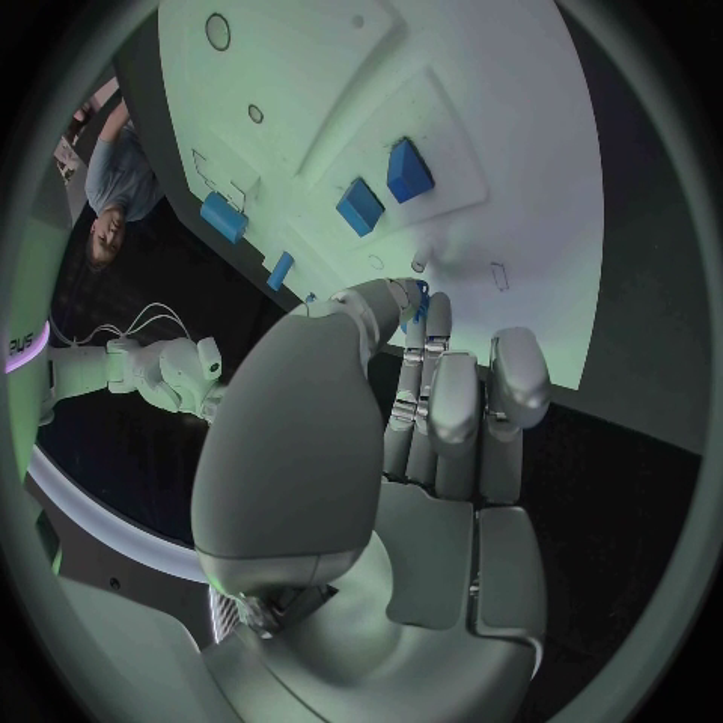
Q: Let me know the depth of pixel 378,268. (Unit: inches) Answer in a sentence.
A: The distance between the lens and pixel 378,268 is 7.0 in.
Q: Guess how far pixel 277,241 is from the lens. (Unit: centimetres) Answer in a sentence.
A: Pixel 277,241 has a depth from the camera of 20.9 cm.
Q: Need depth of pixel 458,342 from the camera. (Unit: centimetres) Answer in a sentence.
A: The estimated depth of pixel 458,342 from the camera is 20.4 cm.
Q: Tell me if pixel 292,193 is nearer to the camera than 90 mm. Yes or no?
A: No.
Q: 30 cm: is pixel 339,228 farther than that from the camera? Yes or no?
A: No.
